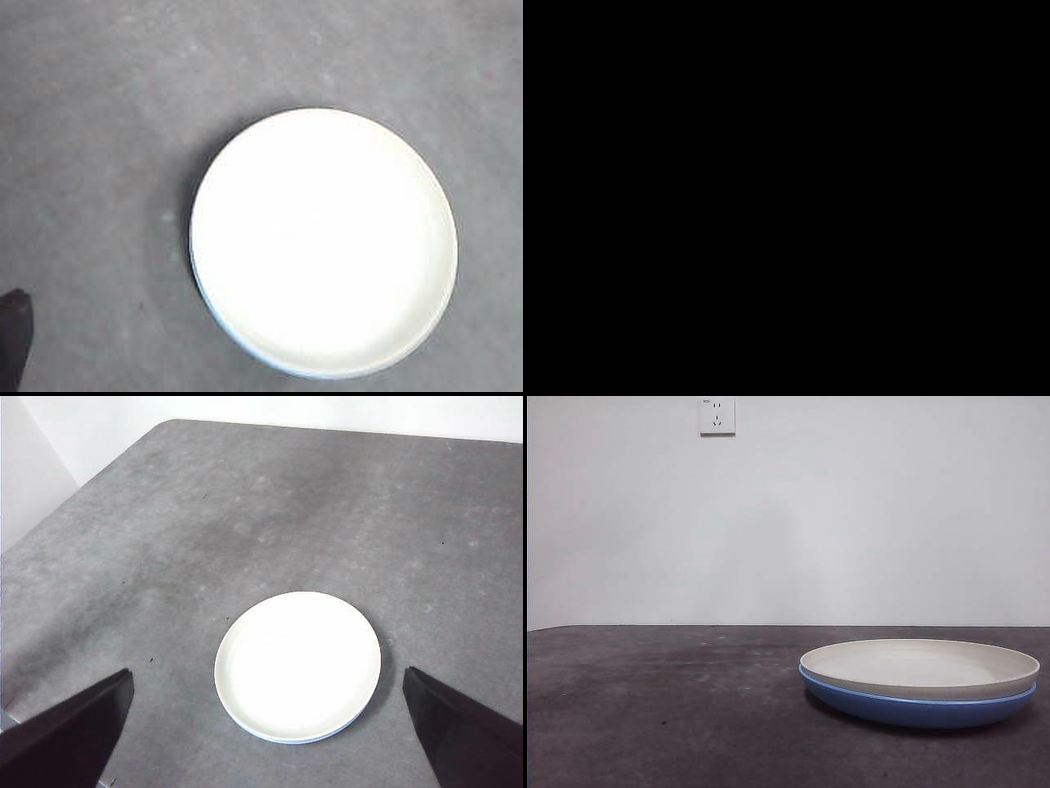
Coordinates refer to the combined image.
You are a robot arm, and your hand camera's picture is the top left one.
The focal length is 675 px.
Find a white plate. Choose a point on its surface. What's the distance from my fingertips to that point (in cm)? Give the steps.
Where the fingertips would meet: at (291, 304), depth ≈ 12.3 cm
White plate: at (322, 242), depth ≈ 52.0 cm
Ahead = object depth - fingertip depth = 52.0 - 12.3 = 39.7 cm
Right of the fingertips ≈ 2.7 cm
Down from the fingertips ≈ 4.7 cm
Distance = √(ahead² + right² + down²) = √(39.7² + 2.7² + 4.7²) = 40.1 cm
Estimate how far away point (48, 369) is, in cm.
45.1
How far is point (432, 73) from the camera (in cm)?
61.8
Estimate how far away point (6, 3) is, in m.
0.545
